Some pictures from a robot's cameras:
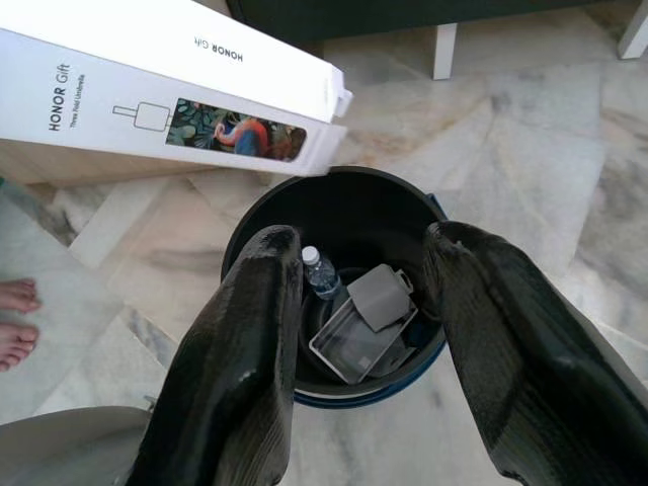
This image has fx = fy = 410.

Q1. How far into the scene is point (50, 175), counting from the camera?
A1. 92.9 centimetres

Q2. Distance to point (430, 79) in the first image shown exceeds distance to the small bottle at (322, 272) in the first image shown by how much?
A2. 28.4 centimetres

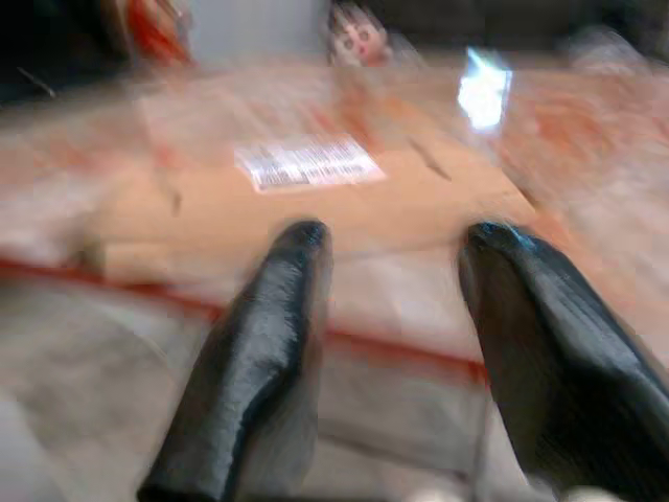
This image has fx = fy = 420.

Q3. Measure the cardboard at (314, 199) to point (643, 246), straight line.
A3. 21.5 centimetres

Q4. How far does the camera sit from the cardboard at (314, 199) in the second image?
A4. 29.5 centimetres

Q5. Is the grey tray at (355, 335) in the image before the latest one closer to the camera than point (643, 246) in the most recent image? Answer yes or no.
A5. no

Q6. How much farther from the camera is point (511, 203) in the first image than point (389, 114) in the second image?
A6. 27.5 centimetres

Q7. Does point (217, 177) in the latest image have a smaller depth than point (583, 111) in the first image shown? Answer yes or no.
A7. yes

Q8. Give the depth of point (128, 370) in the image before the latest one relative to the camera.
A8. 81.1 centimetres

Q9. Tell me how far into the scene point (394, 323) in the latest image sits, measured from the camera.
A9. 21.3 centimetres

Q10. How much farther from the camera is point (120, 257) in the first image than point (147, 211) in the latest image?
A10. 64.6 centimetres

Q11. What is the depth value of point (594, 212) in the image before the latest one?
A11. 78.7 centimetres

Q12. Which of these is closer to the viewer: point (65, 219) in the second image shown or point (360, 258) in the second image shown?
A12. point (360, 258) in the second image shown

